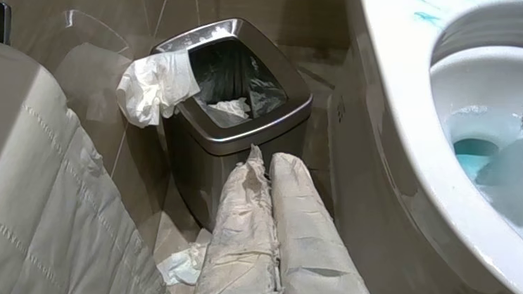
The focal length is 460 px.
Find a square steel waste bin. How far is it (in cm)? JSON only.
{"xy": [258, 131], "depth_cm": 60.5}
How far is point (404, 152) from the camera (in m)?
0.428
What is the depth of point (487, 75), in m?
0.608
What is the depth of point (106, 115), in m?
0.566
